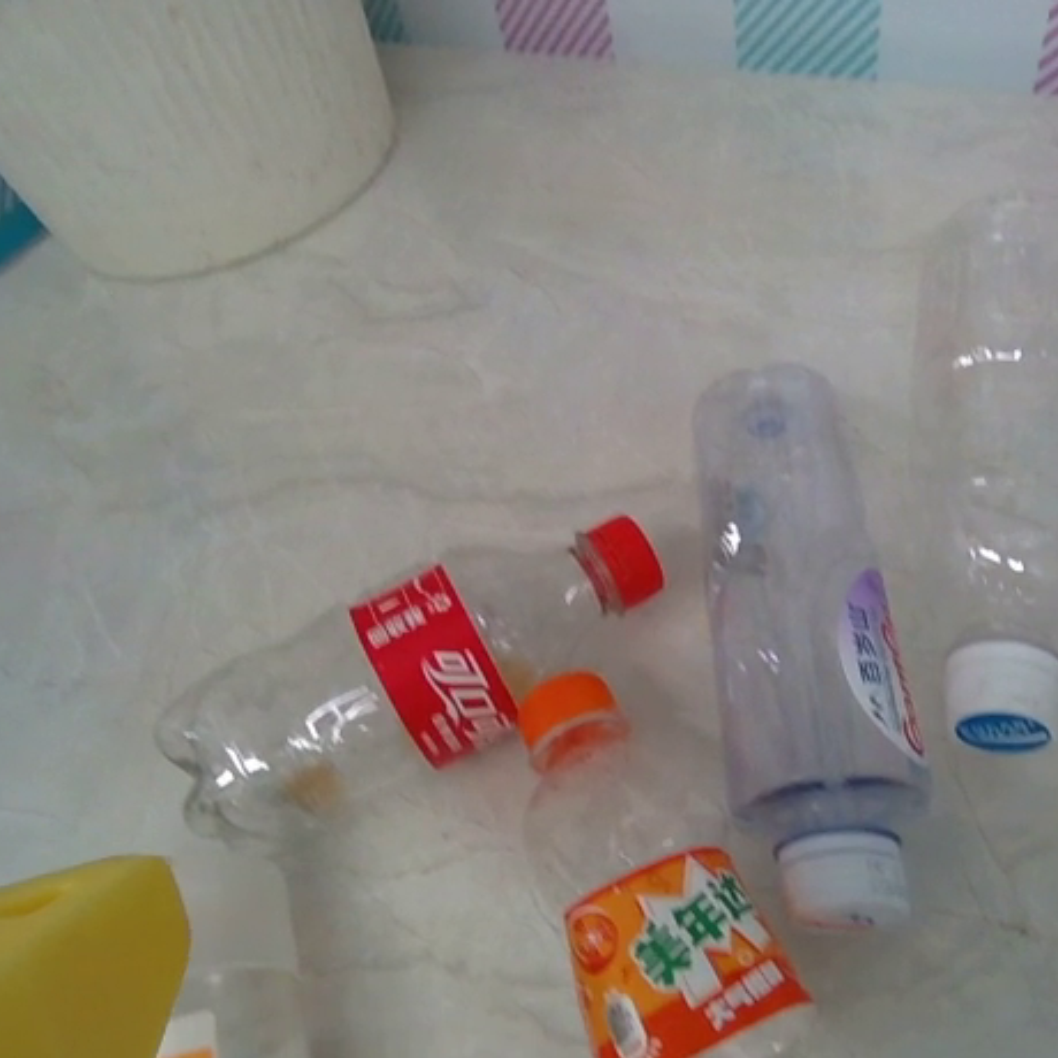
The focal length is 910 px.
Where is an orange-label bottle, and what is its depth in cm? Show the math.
Location: (684, 969)
Endpoints: (584, 1010), (758, 915)
Size in pixels = sqrt((758 - 584)^2 + (1010 - 915)^2) = 198 px
Actual size: about 4.5 cm
Distance from the camera = focal length * actual size / size in pixels = 910 * 4.5 / 198 = 20.7 cm
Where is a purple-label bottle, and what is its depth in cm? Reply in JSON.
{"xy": [810, 624], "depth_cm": 25.3}
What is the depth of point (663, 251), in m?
0.45
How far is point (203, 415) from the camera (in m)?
0.43
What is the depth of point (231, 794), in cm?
25.5
